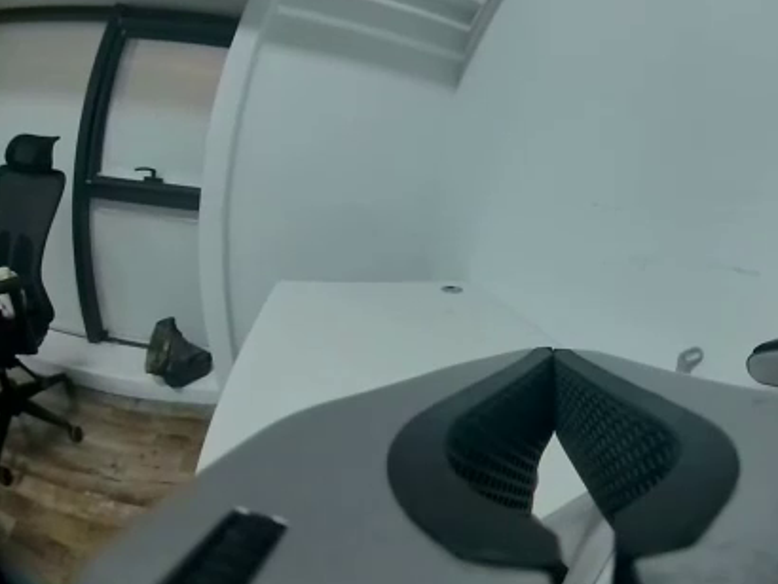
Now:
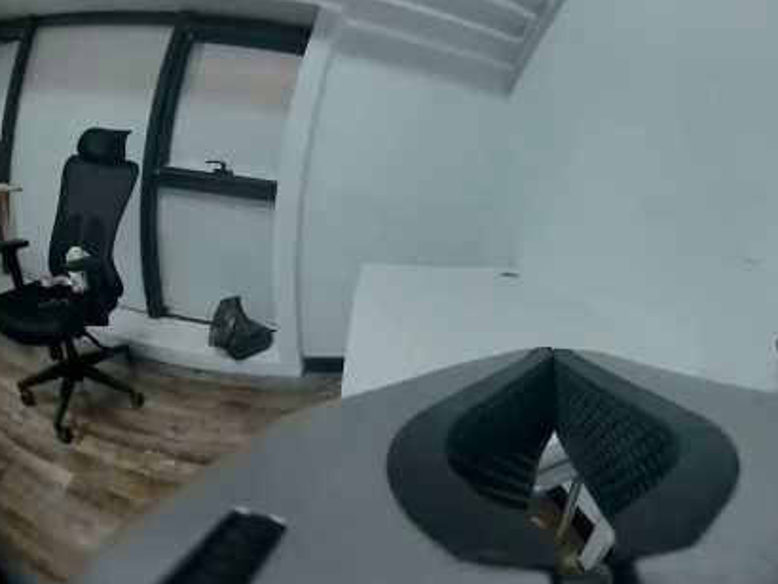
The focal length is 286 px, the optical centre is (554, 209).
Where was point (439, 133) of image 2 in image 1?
[377, 130]
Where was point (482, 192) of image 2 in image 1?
[428, 195]
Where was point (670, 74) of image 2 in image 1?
[629, 42]
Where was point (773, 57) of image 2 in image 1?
[757, 9]
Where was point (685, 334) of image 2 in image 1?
[658, 368]
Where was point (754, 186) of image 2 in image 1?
[744, 171]
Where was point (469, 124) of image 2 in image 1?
[412, 119]
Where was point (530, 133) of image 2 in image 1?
[475, 126]
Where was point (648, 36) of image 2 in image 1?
[603, 3]
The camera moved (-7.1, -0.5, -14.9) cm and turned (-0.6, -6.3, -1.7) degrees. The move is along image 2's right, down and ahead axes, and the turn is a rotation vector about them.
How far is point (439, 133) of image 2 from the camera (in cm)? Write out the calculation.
Match in image 1: (377, 130)
Lens distortion: too large to triangulate
Depth ≈ 138.5 cm
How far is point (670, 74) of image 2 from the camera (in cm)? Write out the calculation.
Match in image 1: (629, 42)
Lens distortion: too large to triangulate
Depth ≈ 66.1 cm
